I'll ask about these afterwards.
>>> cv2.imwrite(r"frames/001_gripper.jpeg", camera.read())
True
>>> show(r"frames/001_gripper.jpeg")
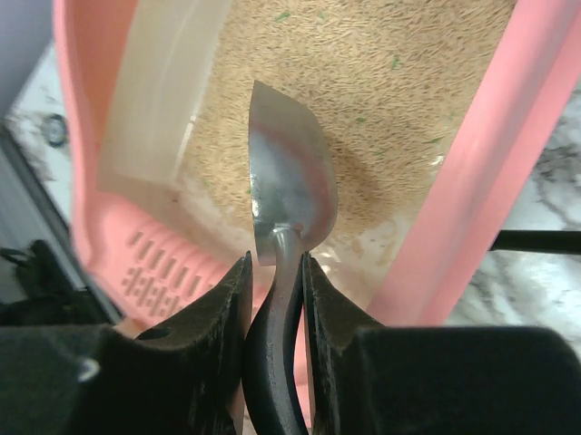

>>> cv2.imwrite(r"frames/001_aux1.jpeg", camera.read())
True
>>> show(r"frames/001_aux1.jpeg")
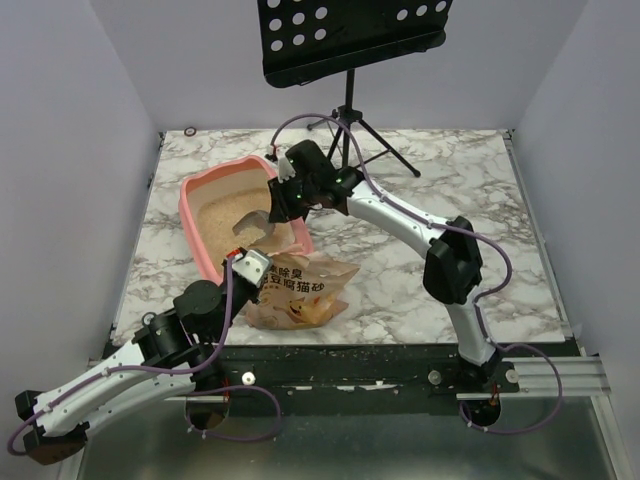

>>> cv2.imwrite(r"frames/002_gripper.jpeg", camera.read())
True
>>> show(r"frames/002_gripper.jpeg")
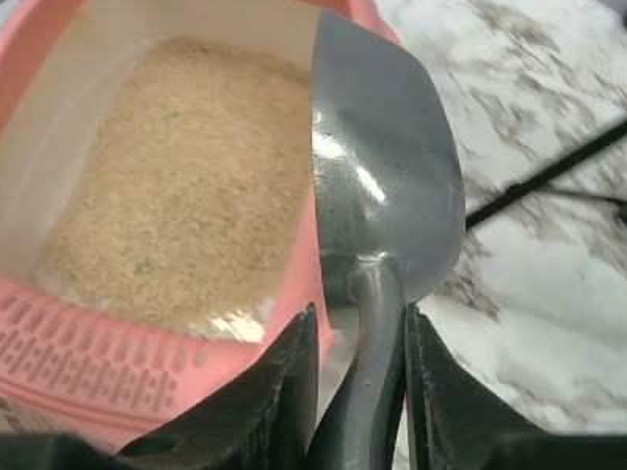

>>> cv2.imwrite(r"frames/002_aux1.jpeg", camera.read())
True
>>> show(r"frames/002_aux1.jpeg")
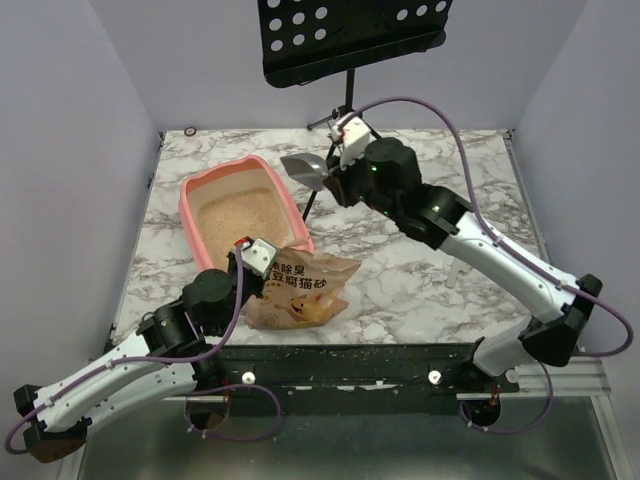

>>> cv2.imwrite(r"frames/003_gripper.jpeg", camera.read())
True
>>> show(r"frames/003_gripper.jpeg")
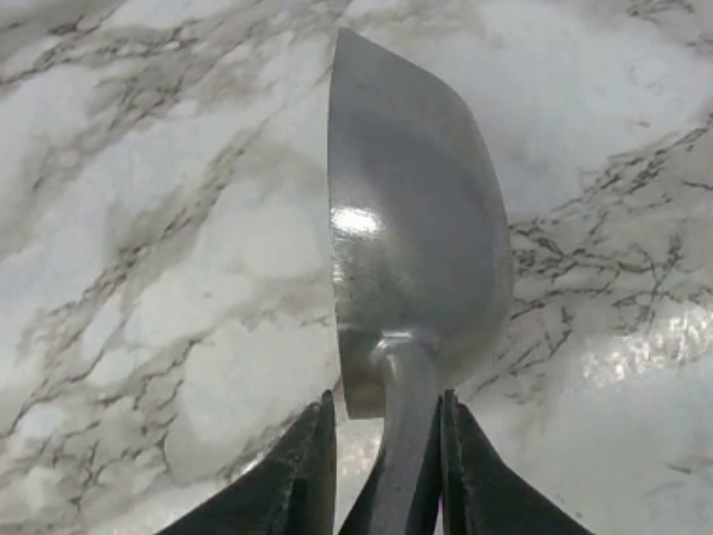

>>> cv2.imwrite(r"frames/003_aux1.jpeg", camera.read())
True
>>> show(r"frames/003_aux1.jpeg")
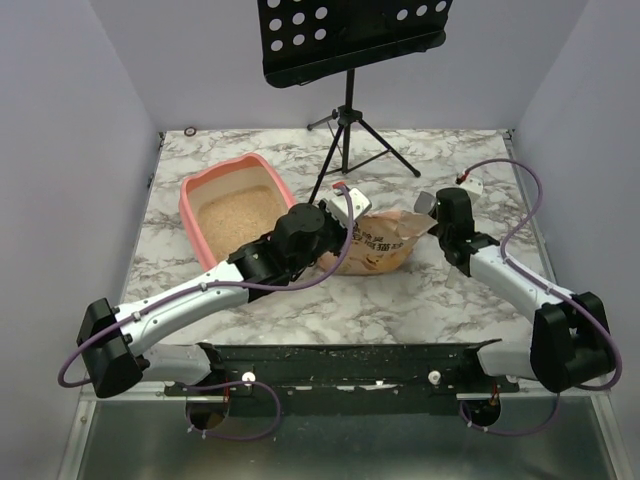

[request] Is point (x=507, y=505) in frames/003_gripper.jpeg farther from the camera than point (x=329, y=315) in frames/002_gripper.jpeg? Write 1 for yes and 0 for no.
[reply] 0
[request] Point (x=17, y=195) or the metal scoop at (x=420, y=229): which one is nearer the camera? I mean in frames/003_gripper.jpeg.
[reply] metal scoop at (x=420, y=229)
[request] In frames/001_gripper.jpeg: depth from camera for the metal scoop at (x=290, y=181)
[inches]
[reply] 6.1
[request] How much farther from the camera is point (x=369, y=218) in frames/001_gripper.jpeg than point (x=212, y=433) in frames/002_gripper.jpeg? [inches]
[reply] 7.7
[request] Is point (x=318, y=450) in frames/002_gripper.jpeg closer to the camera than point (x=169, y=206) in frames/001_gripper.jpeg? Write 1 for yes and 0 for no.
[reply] 1
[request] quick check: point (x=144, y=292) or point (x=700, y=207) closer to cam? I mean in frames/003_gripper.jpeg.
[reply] point (x=700, y=207)
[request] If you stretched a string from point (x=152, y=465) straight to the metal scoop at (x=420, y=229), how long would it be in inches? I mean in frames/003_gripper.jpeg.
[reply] 6.9
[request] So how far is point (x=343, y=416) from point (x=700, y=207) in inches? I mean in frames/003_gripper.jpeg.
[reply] 5.6
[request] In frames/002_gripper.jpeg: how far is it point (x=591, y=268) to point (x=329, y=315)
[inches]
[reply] 15.9
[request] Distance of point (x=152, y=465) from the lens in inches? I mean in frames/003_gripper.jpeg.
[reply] 11.1
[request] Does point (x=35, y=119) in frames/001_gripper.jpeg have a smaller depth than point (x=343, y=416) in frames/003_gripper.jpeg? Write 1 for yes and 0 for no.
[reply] 0
